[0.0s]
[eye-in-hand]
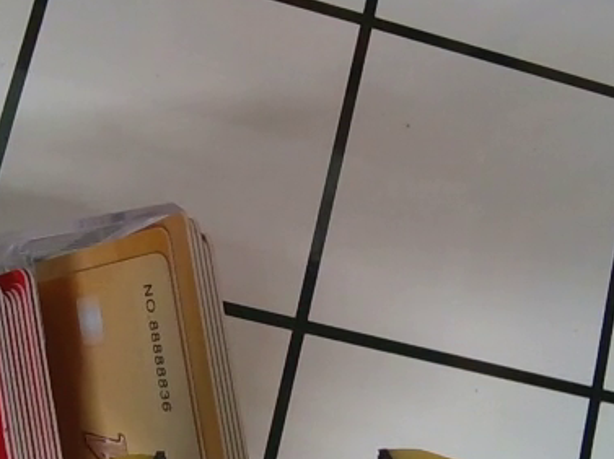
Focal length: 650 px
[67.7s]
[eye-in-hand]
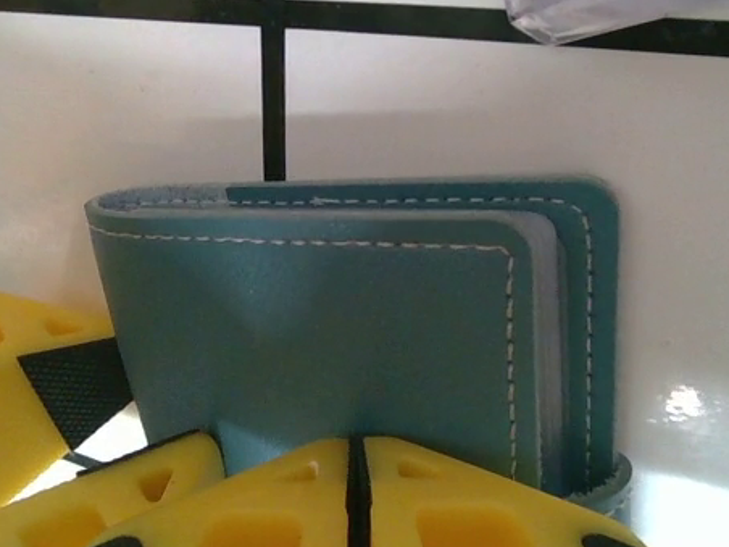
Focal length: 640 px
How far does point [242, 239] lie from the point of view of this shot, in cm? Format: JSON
{"result_cm": 8.6}

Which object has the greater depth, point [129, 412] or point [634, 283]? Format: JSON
{"result": "point [129, 412]"}

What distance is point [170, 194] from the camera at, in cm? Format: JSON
{"result_cm": 10.6}

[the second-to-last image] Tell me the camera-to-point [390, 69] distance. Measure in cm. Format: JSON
{"result_cm": 21.1}

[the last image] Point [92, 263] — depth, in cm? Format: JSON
{"result_cm": 12.2}

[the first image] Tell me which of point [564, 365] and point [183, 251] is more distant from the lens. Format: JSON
{"result": "point [564, 365]"}

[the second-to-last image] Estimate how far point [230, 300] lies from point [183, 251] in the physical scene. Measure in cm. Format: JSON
{"result_cm": 7.2}

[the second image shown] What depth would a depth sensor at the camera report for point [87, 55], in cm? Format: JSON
{"result_cm": 10.3}

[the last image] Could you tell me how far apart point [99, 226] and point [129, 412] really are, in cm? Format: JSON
{"result_cm": 5.1}

